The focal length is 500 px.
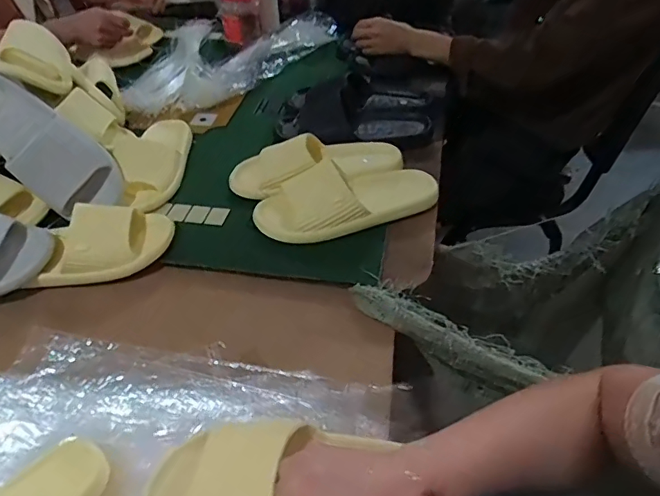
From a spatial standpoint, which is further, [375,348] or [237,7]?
[237,7]

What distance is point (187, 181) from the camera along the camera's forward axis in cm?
79.9

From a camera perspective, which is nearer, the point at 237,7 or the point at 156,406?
the point at 156,406

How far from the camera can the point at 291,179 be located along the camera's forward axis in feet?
2.339

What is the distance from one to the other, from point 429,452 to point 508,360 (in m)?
0.239

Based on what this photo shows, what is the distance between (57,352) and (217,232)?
9.98 inches

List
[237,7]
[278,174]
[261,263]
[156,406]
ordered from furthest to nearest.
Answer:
[237,7] → [278,174] → [261,263] → [156,406]

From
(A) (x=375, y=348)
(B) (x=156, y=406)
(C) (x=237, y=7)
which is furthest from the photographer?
(C) (x=237, y=7)

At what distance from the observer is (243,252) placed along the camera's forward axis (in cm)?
68.3

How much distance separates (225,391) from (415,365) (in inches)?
11.42

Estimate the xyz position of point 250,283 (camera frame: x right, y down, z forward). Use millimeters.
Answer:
(-106, 47, 653)

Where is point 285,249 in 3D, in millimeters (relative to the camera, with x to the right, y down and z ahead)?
(-62, 1, 681)

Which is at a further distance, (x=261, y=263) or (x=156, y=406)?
(x=261, y=263)

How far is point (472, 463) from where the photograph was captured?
1.224 ft

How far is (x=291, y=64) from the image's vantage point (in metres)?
1.159

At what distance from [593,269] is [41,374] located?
79.3 centimetres

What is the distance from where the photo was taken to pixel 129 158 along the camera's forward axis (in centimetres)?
75.3

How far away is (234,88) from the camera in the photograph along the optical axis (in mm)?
991

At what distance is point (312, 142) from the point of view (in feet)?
2.534

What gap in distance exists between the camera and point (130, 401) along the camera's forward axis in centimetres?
50.6

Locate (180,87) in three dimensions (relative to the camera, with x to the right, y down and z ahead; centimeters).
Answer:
(-30.5, -32.7, 99.9)

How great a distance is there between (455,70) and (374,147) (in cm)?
32.3

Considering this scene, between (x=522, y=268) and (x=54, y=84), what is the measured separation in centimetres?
78.5
